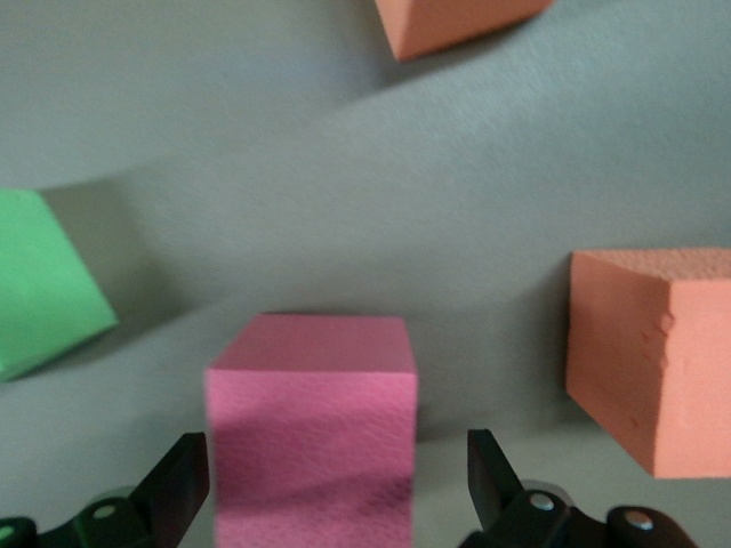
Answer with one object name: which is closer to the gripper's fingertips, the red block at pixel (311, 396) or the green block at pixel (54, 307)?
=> the red block
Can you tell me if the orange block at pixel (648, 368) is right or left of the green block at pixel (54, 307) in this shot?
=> right
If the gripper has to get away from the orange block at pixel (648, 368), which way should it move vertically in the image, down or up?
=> down
